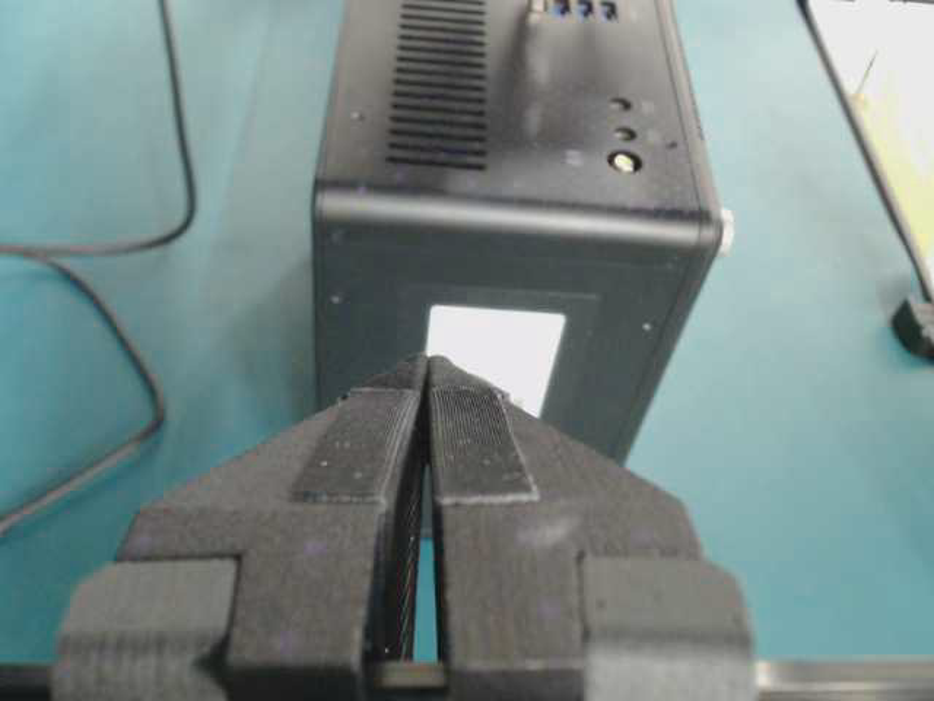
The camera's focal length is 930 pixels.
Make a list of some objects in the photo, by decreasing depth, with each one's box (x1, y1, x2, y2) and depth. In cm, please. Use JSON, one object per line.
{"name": "black plug", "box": [893, 299, 934, 361], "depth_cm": 51.1}
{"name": "black metal computer box", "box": [314, 0, 724, 459], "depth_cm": 27.5}

